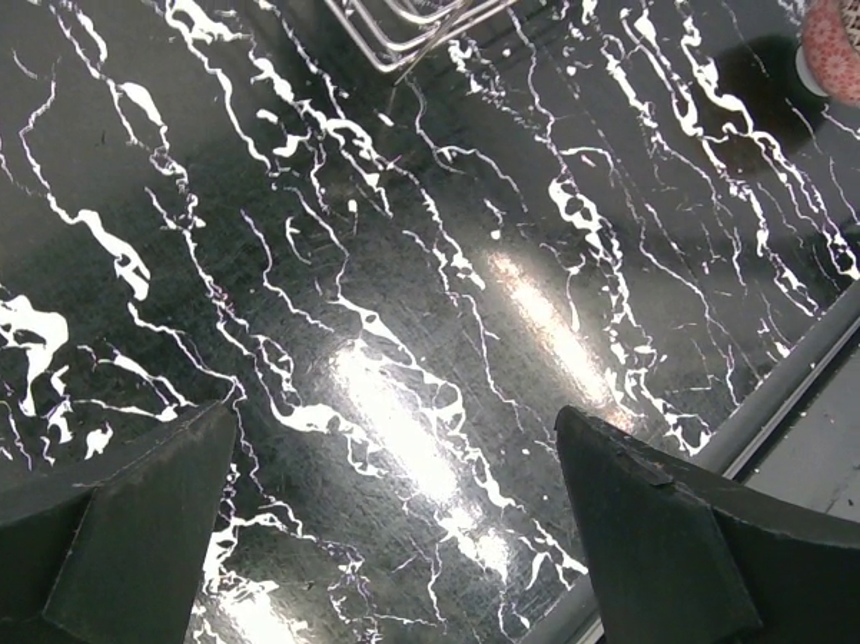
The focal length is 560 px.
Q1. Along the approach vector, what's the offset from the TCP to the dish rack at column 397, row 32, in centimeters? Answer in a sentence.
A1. Only counting the approach direction, the dish rack at column 397, row 32 is forward of the fingertip plane by 28.8 cm.

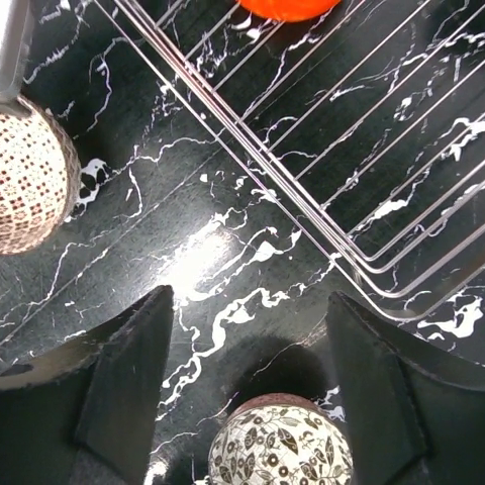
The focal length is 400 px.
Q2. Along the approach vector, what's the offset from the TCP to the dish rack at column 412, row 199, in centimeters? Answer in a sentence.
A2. Only counting the approach direction, the dish rack at column 412, row 199 is forward of the fingertip plane by 16.0 cm.

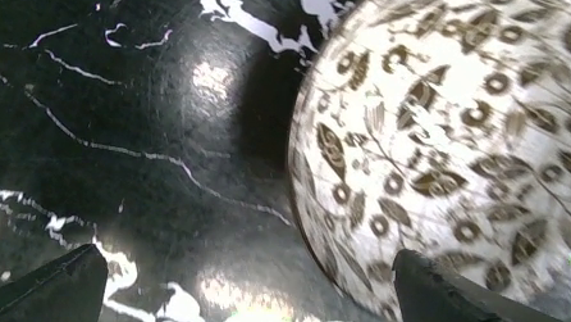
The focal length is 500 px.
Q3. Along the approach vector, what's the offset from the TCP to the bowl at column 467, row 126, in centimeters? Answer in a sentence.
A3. Only counting the approach direction, the bowl at column 467, row 126 is forward of the fingertip plane by 6.3 cm.

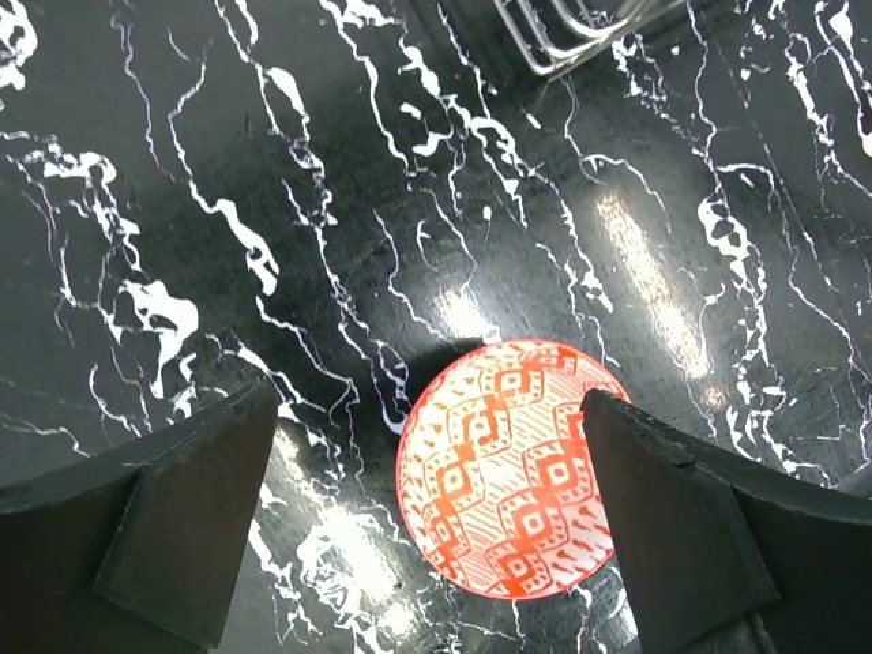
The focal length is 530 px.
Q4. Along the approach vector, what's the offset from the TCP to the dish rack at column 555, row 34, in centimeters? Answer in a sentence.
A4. Only counting the approach direction, the dish rack at column 555, row 34 is forward of the fingertip plane by 24.3 cm.

